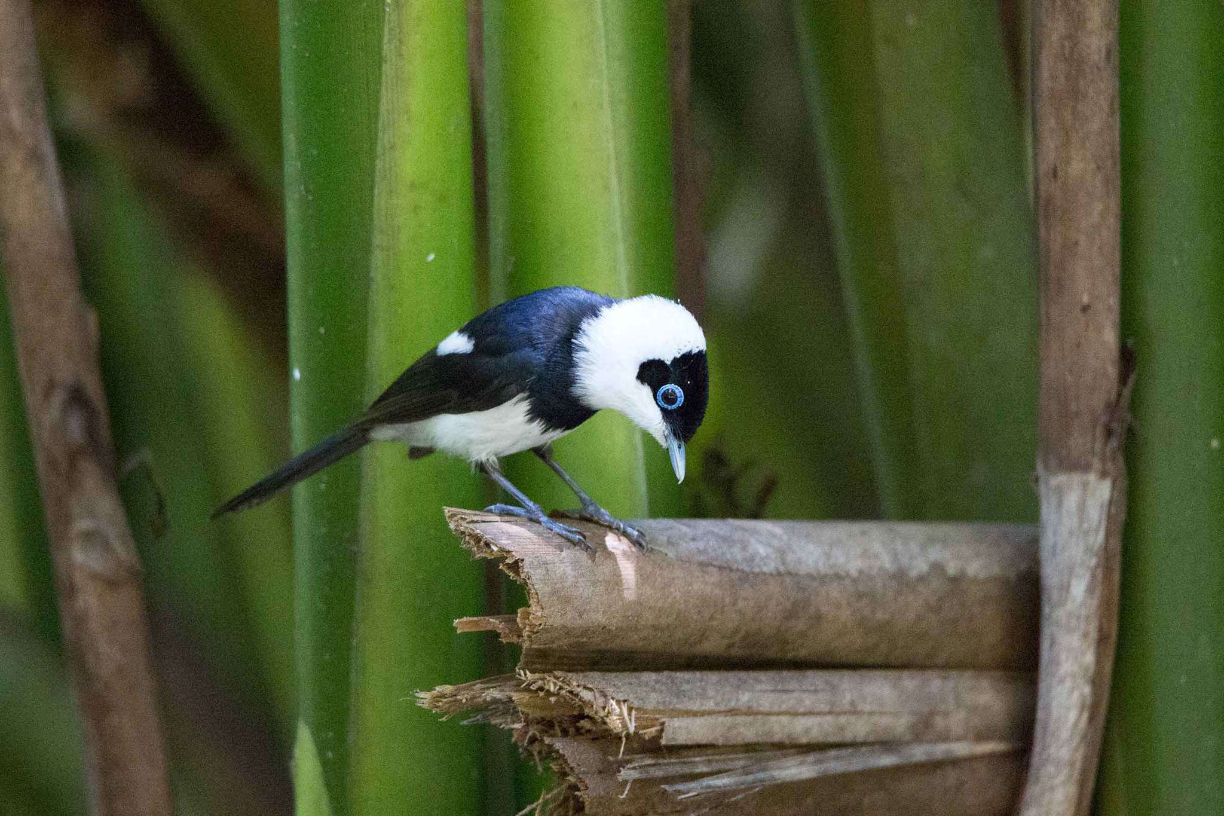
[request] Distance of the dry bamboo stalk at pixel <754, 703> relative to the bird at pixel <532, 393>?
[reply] About 11.0 cm.
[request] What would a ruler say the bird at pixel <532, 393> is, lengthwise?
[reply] About 14.3 cm.
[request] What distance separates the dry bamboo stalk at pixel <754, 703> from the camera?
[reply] About 48.7 cm.
